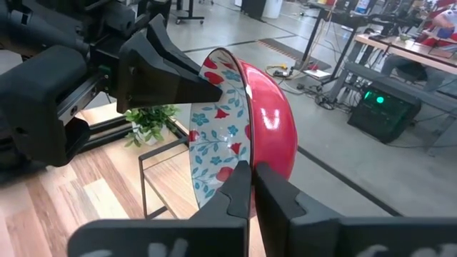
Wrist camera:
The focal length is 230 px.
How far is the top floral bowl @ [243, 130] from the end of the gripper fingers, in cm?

8.2 centimeters.

